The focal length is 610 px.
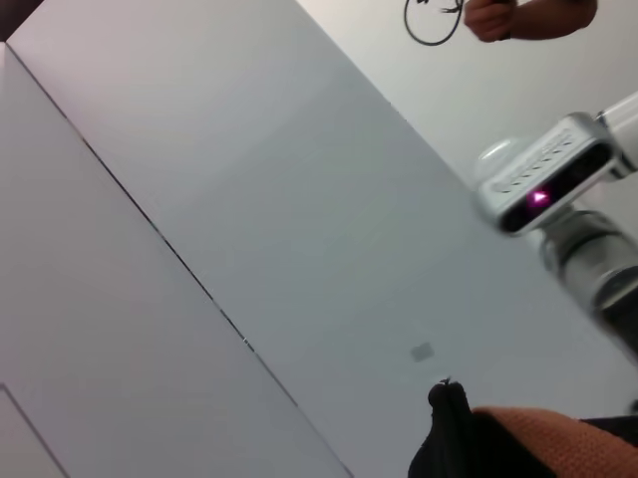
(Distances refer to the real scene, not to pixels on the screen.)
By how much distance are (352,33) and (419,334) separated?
2.865ft

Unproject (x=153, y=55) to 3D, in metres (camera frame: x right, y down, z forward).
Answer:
(-0.243, -0.286, 0.935)

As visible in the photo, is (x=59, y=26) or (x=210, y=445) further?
(x=59, y=26)

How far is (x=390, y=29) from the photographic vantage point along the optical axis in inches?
58.04

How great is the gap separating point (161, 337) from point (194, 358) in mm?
52

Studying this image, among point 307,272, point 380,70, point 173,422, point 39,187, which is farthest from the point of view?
point 380,70

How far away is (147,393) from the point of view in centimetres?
66.2

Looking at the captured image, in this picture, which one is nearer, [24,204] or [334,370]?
[24,204]

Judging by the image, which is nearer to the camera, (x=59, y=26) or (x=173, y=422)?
(x=173, y=422)

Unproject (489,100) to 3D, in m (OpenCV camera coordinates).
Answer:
(0.424, -0.339, 1.459)

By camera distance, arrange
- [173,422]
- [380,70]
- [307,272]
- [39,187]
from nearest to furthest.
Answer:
[173,422]
[39,187]
[307,272]
[380,70]

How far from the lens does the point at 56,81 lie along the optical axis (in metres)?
0.944

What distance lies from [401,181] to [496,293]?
215mm

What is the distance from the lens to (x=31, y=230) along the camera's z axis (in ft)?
2.324

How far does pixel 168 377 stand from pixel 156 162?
14.31 inches

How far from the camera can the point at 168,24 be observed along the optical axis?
3.067 ft

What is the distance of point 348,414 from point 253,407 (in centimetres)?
16.8

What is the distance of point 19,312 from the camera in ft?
1.995

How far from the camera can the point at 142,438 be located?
2.005 ft

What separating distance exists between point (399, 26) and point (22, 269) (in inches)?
43.82

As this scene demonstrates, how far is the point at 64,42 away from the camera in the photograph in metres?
0.945

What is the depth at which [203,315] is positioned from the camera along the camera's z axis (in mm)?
858

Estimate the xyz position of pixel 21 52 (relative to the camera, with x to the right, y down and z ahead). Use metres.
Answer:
(-0.450, -0.294, 0.949)
